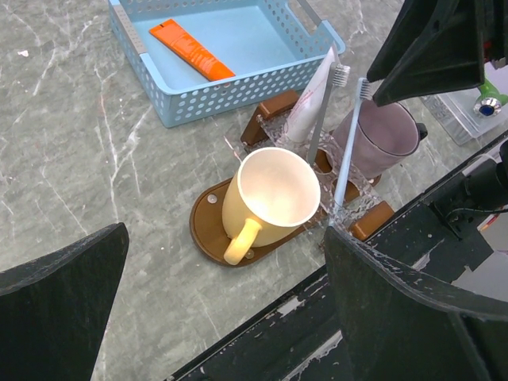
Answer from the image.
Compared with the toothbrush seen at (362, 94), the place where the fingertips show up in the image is lower.
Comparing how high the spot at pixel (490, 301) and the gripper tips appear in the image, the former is lower.
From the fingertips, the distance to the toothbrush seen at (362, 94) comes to 26.7 centimetres.
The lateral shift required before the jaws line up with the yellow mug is 4.1 centimetres to the right.
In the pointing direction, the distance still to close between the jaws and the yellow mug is 15.7 centimetres.
